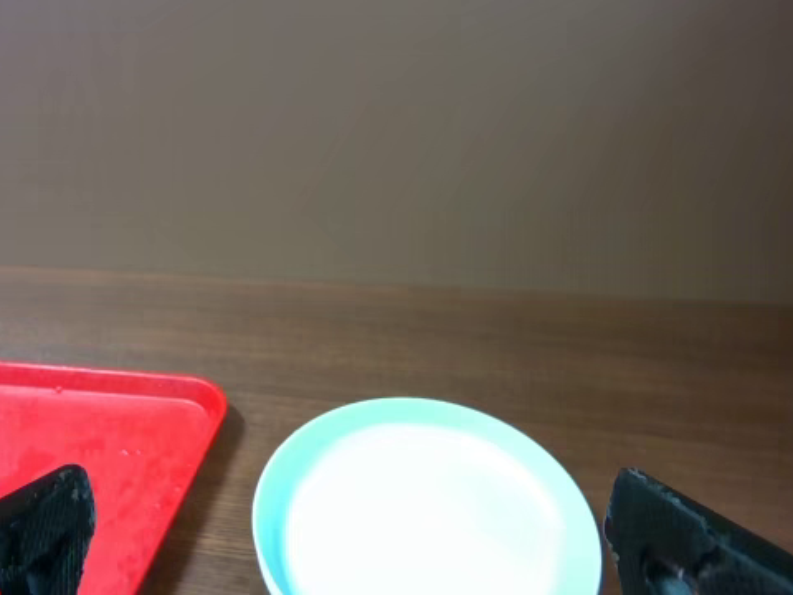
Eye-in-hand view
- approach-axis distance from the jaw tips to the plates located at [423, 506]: 163 mm
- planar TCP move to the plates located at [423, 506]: Right: 42 mm and down: 172 mm
